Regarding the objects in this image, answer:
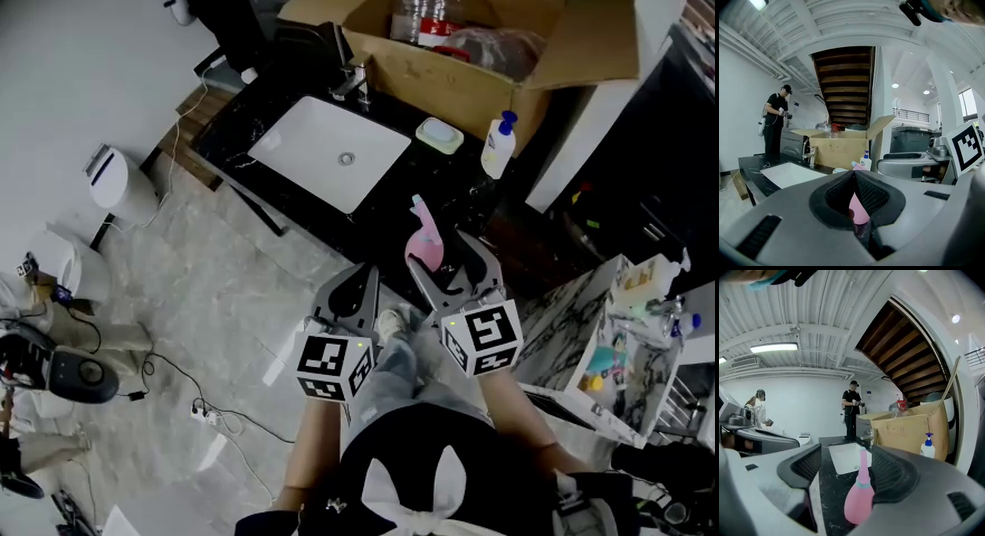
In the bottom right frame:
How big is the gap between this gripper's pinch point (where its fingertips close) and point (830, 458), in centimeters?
47.4

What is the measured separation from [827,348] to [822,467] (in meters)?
2.273

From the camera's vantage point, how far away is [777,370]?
1.618m

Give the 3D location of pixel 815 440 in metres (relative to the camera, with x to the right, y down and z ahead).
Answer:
(-1.081, 1.129, 2.060)

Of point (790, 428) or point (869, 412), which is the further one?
point (869, 412)

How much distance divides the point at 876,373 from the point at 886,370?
925mm

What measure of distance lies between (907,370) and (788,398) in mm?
3292

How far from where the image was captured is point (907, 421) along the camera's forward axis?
37.1cm

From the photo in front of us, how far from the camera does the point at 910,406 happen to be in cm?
163.8

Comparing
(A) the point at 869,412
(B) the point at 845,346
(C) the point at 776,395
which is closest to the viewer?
(B) the point at 845,346

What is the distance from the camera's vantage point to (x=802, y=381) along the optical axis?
7.164 feet

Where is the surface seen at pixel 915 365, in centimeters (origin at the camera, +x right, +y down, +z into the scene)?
(142.1, -83.9, 141.6)

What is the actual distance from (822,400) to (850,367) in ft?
4.386

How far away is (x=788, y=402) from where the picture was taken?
192.1cm

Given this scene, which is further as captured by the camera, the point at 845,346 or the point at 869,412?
the point at 869,412

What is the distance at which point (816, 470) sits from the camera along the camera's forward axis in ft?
0.212

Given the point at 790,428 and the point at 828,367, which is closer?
the point at 790,428

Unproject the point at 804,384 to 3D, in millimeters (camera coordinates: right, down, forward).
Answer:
(-1478, -591, 2202)

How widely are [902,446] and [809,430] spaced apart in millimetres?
2334

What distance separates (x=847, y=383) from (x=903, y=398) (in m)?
1.993

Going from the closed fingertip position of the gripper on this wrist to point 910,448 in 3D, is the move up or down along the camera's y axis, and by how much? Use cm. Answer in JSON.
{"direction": "down", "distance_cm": 19.8}

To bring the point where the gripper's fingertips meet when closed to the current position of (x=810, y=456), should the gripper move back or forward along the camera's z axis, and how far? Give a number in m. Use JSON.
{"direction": "back", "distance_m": 0.042}

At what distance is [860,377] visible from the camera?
3.112 m

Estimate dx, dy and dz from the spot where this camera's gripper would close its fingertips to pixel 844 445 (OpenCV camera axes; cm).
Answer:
(-5.0, 36.1, 60.7)

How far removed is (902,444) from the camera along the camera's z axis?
40.2 cm

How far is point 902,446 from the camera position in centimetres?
40.1

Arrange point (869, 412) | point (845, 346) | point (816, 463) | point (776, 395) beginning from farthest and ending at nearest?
point (869, 412) → point (776, 395) → point (845, 346) → point (816, 463)
